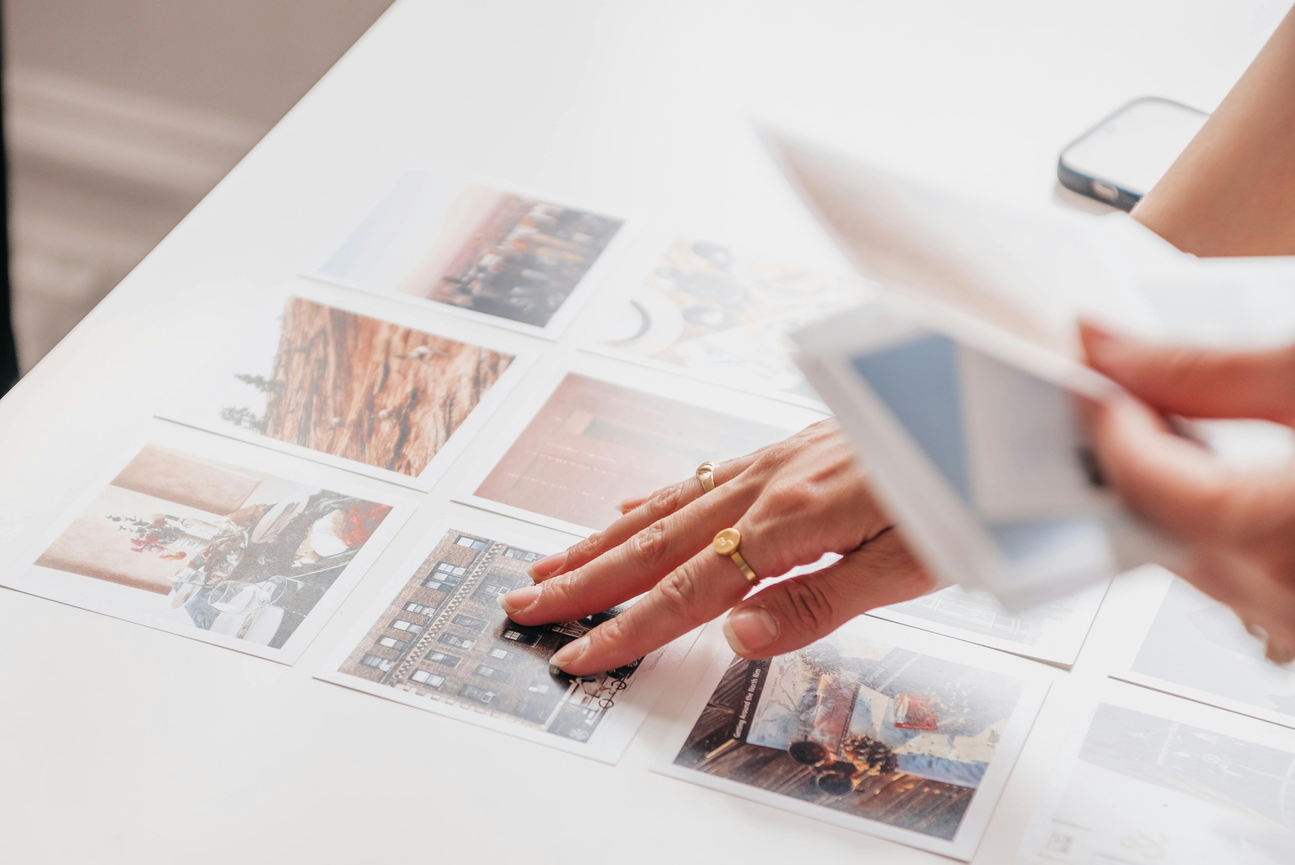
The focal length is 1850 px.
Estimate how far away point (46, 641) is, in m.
0.526
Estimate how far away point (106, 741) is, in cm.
50.0
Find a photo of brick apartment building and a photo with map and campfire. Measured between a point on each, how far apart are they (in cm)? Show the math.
Photo of brick apartment building: at (482, 644), depth ≈ 53.3 cm
Photo with map and campfire: at (861, 732), depth ≈ 50.8 cm
Gap across the image ≈ 10.9 cm
Depth gap = 53.3 − 50.8 = 2.5 cm
Total distance = √(gap across the image² + depth gap²) = √(10.9² + 2.5²) = 11.2 cm
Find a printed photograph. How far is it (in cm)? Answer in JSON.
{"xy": [212, 547], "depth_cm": 55.9}
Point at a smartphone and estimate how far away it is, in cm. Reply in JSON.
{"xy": [1128, 150], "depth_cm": 72.5}
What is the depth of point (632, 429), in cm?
61.0
